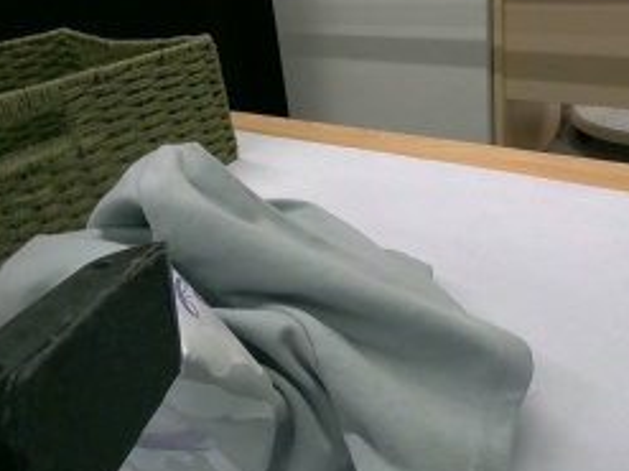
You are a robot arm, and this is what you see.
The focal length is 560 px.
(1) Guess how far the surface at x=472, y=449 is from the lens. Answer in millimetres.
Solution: 194 millimetres
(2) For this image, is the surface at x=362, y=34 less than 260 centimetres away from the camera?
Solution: yes
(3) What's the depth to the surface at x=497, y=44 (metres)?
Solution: 1.395 metres
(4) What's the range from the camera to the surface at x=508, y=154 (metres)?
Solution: 0.521 metres
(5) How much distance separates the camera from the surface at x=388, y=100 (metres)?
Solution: 1.674 metres
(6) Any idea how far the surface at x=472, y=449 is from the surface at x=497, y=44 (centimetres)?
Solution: 140.1 centimetres
